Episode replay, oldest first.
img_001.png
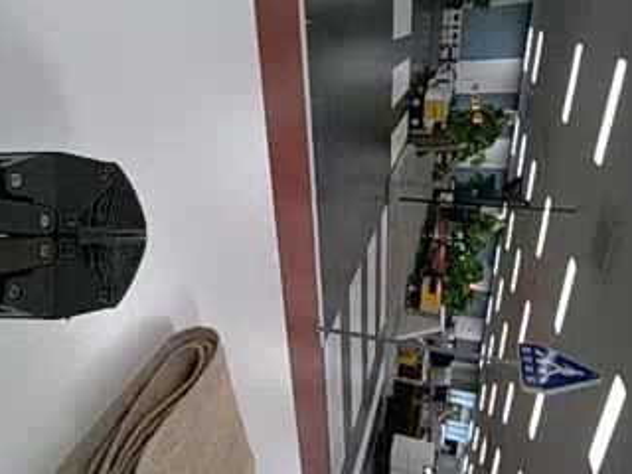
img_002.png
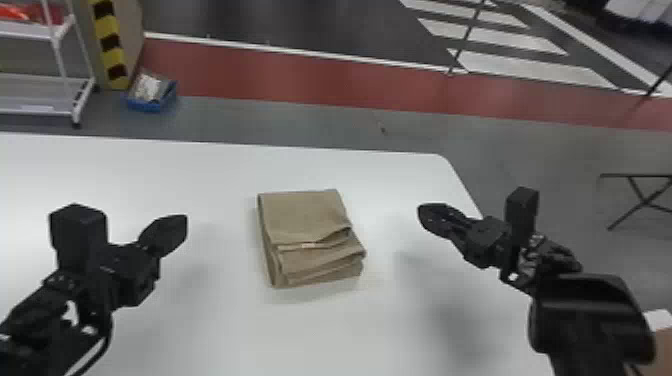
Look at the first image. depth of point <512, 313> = 1145 centimeters.
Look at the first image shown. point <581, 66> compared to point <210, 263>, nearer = Point <210, 263>.
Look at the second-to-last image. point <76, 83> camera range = 24 centimeters.
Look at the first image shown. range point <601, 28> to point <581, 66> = 86 centimeters.
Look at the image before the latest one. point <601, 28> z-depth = 626 centimeters.
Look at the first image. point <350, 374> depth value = 518 centimeters.
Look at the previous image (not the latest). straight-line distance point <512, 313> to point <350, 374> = 784 centimeters.
